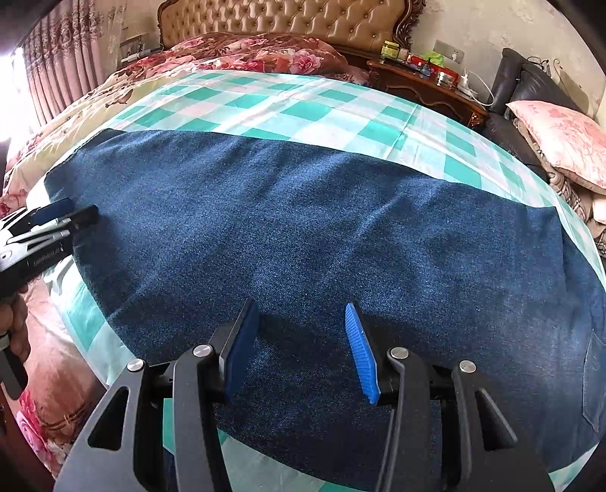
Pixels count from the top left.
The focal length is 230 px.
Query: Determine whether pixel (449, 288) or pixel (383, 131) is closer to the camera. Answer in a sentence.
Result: Pixel (449, 288) is in front.
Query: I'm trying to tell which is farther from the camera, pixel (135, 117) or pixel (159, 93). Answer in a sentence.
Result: Pixel (159, 93) is more distant.
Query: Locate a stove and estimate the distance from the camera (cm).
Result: I can't see the stove here.
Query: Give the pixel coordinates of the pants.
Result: (303, 226)
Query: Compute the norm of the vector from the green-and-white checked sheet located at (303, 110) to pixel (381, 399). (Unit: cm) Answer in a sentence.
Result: My estimate is 34.8 cm.
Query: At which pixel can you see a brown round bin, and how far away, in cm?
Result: I can't see the brown round bin here.
